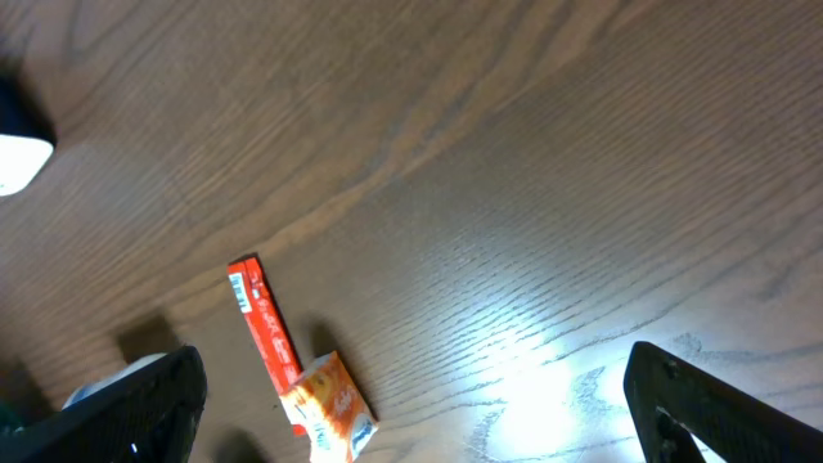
The horizontal offset in the image from the tool tip to the red packet at (247,277) is 13.1 centimetres to the left.
I need to move sideways to line up with the small crinkled packet at (324,404), and the move is 6.0 centimetres to the left.
For the fingertips to be even with the small crinkled packet at (324,404), the arm must advance 14.6 centimetres.
